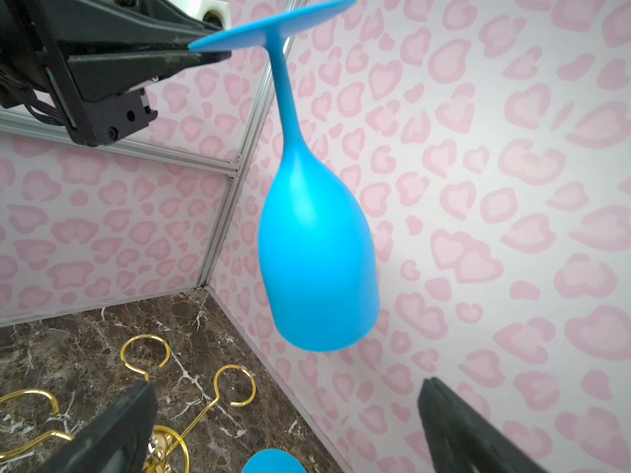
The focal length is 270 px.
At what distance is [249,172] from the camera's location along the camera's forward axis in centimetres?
81.1

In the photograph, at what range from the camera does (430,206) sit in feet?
1.815

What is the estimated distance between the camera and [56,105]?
147 mm

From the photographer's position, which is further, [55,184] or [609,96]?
[55,184]

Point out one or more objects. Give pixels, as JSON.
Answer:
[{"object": "gold wine glass rack", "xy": [148, 361]}, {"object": "blue wine glass", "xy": [314, 255]}]

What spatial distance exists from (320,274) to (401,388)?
54.3 cm

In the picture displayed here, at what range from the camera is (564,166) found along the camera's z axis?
45.5cm

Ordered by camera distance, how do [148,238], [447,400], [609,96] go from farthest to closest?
[148,238], [609,96], [447,400]

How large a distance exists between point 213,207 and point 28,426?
594 mm

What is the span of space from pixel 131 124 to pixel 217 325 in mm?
697

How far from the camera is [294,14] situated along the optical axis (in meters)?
0.096

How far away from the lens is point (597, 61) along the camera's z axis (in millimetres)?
436

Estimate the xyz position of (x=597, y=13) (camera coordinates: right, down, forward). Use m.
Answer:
(0.394, -0.296, 0.435)

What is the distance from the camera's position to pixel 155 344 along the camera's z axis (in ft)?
2.061

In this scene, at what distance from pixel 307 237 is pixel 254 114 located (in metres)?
0.713

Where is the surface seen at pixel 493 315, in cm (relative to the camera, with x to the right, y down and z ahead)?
(29.9, 12.7, 50.0)

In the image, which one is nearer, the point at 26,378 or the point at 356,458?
the point at 26,378

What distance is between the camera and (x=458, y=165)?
0.529 meters
